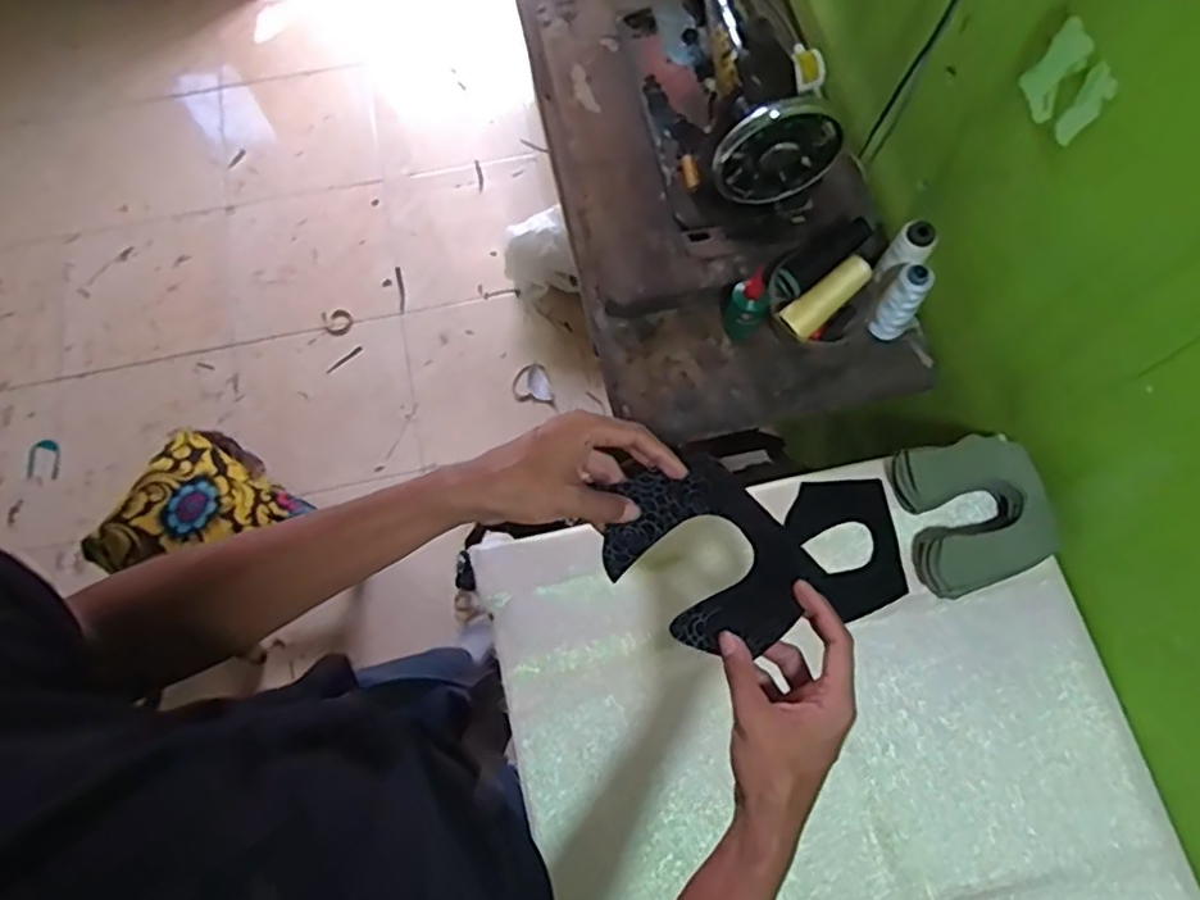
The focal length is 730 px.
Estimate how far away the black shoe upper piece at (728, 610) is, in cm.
52.1
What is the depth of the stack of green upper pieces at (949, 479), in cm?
77.6
